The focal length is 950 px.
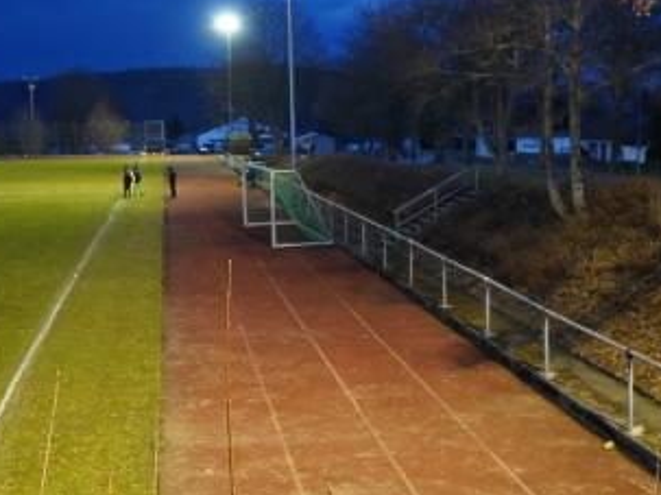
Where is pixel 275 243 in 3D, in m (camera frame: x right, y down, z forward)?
(-1.70, -0.13, 30.46)

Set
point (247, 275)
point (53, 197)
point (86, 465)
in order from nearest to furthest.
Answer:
point (86, 465)
point (247, 275)
point (53, 197)

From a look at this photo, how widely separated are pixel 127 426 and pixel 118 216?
28.8 m

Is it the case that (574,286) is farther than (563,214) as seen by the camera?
No

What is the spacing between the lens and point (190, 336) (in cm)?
1774

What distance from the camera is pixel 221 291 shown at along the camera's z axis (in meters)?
22.1

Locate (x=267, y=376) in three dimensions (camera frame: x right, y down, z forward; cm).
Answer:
(-96, 198, 1470)

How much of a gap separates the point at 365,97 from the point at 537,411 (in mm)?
59064

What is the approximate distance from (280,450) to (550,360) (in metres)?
5.69

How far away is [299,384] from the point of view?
14.1 m

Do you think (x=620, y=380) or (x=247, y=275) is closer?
(x=620, y=380)

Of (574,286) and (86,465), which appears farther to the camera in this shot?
(574,286)

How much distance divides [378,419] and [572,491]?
127 inches

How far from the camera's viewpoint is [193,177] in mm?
66716

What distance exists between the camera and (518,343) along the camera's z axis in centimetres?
1637

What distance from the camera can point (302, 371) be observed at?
14864 mm

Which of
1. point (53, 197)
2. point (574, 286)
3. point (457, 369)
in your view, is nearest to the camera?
point (457, 369)

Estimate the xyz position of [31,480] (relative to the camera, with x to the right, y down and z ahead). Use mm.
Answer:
(-3175, 2499, 10391)

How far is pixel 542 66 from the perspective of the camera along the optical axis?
23788 millimetres

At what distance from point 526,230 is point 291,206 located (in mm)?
12516

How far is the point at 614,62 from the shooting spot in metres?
28.7

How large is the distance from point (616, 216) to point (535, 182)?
8.59m

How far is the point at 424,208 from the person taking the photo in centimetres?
3611
